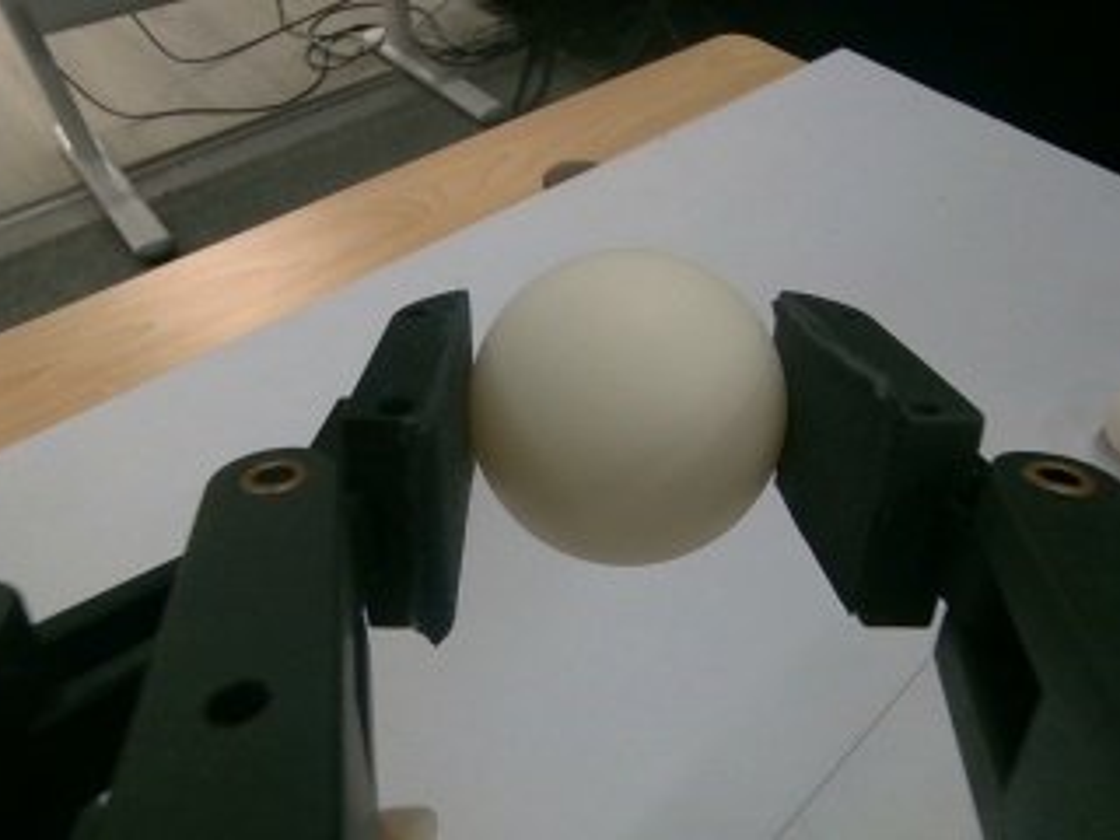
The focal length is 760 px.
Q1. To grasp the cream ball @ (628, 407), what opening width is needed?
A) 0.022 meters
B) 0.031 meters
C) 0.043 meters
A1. C) 0.043 meters

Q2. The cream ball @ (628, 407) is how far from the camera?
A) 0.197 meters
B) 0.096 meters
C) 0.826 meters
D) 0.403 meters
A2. B) 0.096 meters

